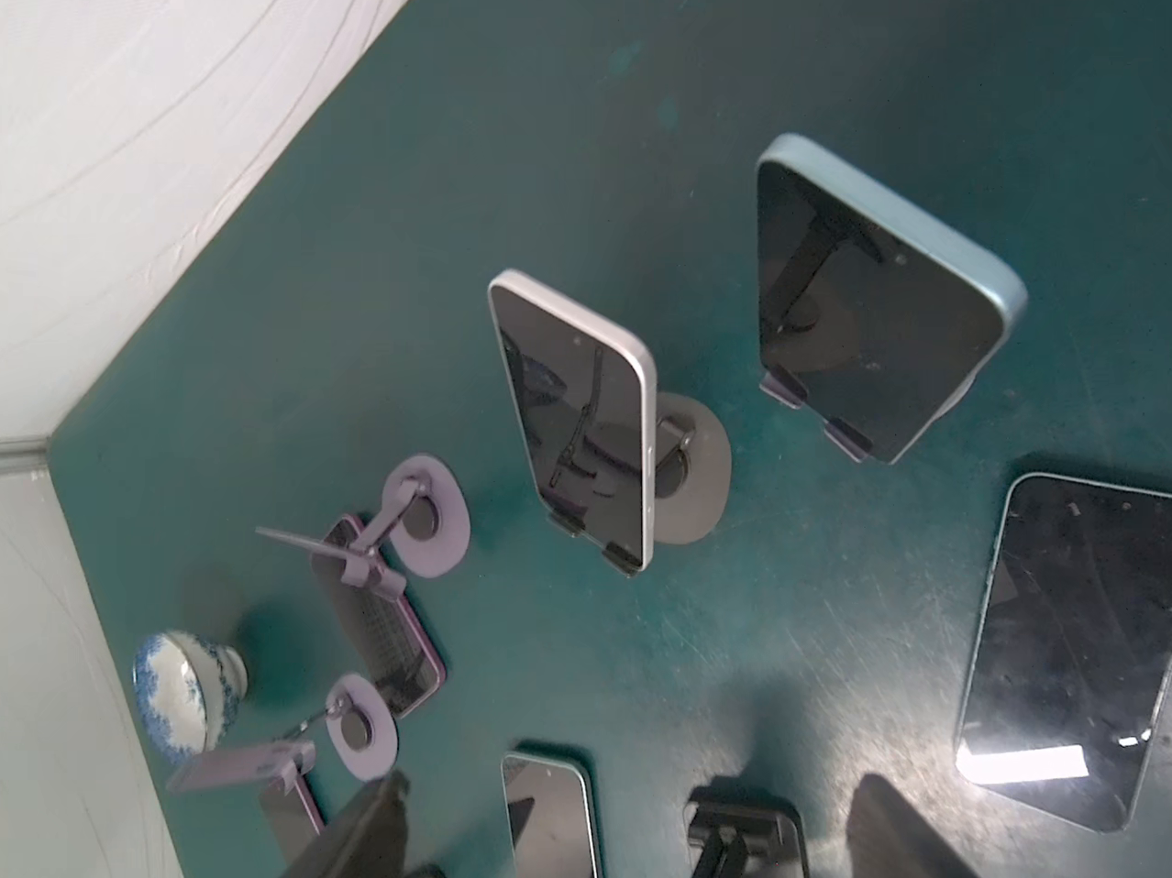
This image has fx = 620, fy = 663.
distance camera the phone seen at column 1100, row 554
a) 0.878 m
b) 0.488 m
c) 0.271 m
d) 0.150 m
c) 0.271 m
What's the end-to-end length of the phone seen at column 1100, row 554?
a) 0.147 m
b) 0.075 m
a) 0.147 m
